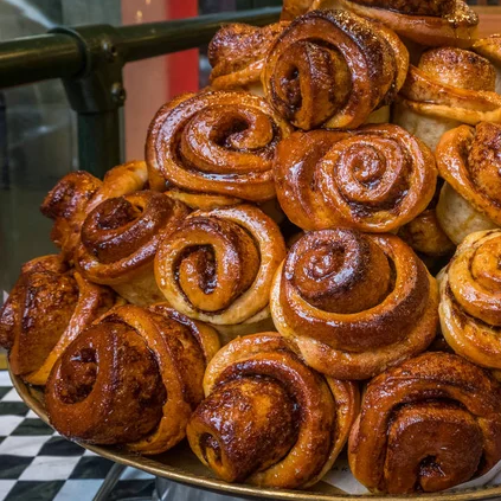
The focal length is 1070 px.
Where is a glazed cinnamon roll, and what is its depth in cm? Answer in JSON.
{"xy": [130, 379], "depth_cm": 59.6}
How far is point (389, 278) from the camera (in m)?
0.600
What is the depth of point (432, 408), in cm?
57.4
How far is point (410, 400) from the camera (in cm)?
57.7
